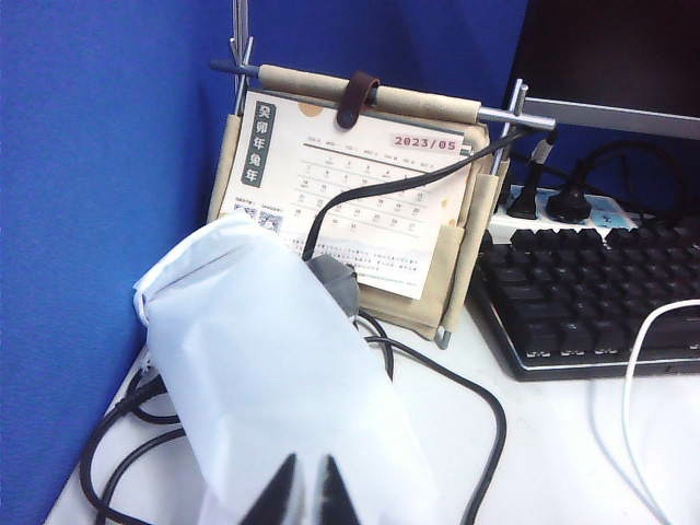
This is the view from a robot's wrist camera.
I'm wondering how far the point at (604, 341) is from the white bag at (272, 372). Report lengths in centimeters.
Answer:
Around 22 centimeters.
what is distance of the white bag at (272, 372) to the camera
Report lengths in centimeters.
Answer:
Around 23 centimeters.
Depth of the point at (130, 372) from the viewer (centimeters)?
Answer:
Around 30 centimeters.
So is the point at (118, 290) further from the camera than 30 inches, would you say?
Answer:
No.
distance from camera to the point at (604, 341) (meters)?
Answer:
Around 0.32 meters.
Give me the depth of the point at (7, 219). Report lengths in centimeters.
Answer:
Around 18 centimeters.
